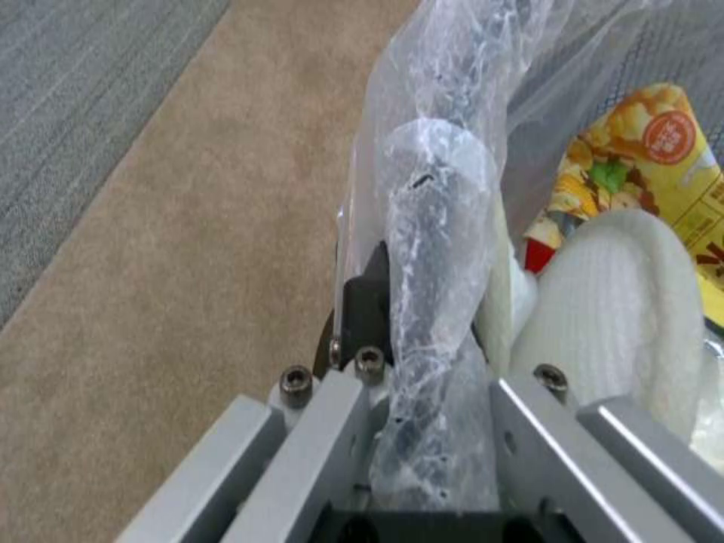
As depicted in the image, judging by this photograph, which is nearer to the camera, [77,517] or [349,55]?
[77,517]

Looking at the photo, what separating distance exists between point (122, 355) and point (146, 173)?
21.9 centimetres

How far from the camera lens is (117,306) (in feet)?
1.463

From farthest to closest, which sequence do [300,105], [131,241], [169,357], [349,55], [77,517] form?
[349,55]
[300,105]
[131,241]
[169,357]
[77,517]

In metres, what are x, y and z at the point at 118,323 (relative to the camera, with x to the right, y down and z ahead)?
(-0.289, 0.044, 0.437)

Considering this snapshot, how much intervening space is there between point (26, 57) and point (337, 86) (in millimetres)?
528

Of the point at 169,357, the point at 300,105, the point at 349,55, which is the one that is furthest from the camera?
the point at 349,55

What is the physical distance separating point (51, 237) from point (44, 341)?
0.119m

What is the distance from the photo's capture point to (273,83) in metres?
0.660

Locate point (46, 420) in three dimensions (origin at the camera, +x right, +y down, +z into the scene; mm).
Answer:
(-330, 116, 383)

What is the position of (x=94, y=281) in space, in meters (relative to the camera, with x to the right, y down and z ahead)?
(-0.331, 0.007, 0.456)

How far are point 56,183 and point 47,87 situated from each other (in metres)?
0.175

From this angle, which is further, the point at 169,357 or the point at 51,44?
the point at 51,44

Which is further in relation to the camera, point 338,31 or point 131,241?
point 338,31

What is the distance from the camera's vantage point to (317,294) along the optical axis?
1.604 ft

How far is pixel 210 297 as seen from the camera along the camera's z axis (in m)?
0.466

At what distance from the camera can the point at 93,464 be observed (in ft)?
1.219

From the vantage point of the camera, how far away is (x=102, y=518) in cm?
35.4

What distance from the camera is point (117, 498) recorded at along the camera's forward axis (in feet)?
1.188

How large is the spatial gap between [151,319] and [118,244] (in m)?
0.103

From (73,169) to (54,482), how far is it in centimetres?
33.6

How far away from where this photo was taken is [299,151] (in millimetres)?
594

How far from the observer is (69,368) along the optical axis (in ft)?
1.340
